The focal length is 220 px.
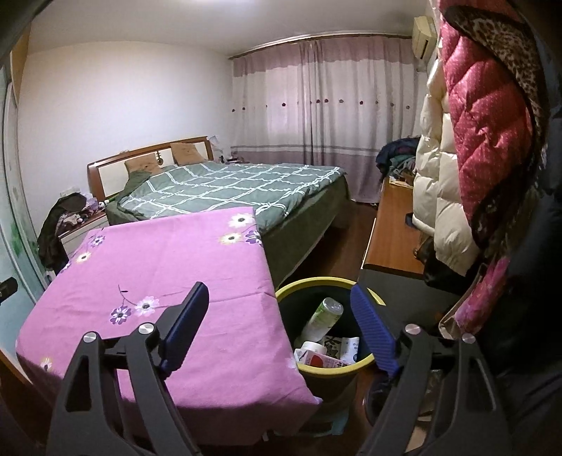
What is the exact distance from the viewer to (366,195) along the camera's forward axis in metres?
2.766

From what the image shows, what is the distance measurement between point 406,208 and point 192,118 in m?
2.979

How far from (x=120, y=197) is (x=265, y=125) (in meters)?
2.383

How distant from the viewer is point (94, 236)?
0.540 m

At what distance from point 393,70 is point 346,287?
118.40 inches

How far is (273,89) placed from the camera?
9.302 feet

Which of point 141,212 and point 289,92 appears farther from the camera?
point 289,92

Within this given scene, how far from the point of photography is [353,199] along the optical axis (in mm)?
2859

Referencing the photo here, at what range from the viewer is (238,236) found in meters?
0.526

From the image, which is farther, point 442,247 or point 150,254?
point 150,254

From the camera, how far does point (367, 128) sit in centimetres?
245.8

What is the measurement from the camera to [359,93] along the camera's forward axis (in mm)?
2308

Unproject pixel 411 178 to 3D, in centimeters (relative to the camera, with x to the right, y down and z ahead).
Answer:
(112.4, -43.7, 154.7)

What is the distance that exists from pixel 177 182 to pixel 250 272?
2084 mm

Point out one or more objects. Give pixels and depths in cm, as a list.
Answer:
- green-and-white can (324, 315): 40.8 cm
- red-and-white carton (315, 359): 32.3 cm
- wooden desk (392, 239): 81.7 cm
- yellow-rimmed bin (315, 282): 44.1 cm

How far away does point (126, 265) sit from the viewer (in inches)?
16.53

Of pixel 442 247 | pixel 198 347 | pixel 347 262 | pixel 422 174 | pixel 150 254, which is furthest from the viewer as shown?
pixel 347 262

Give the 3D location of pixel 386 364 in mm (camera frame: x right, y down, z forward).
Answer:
(45, 56, 68)
